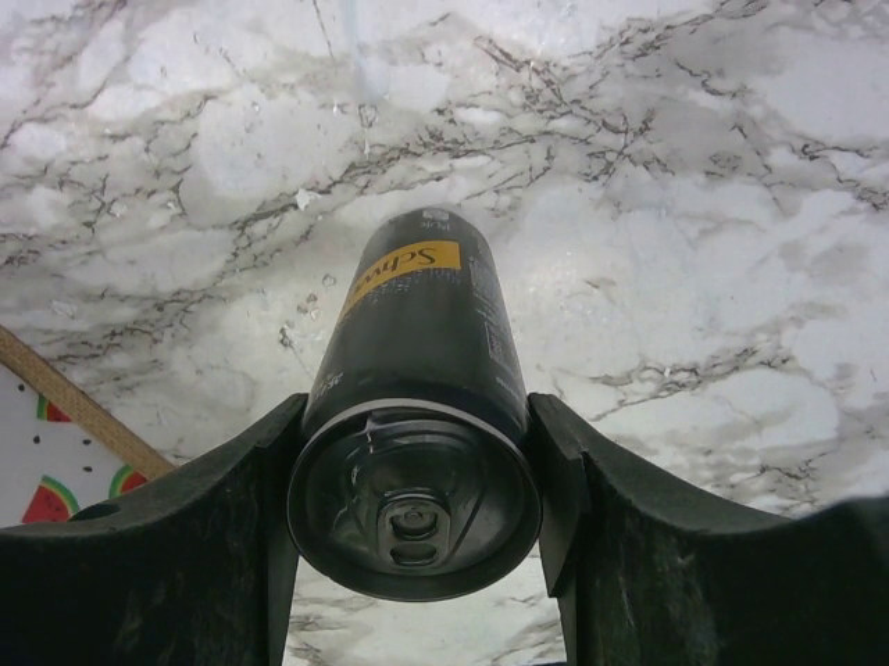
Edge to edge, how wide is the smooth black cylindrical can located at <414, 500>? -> roughly 5 cm
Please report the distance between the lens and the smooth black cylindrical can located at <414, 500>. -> roughly 11 cm
